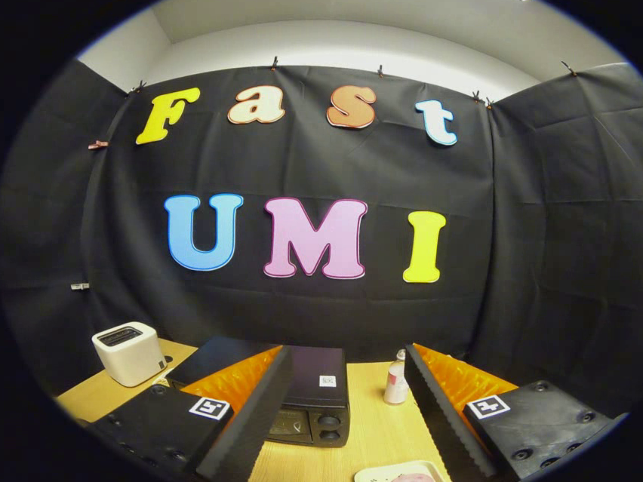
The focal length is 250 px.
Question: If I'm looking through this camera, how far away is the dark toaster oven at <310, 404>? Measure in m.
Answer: Approximately 0.294 m.

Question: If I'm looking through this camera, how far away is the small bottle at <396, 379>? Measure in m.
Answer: Approximately 0.474 m.

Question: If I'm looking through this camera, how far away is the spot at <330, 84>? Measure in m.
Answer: Approximately 0.895 m.

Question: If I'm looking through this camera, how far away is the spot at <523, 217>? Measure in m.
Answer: Approximately 0.734 m.

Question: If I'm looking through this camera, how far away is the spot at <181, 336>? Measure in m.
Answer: Approximately 0.859 m.

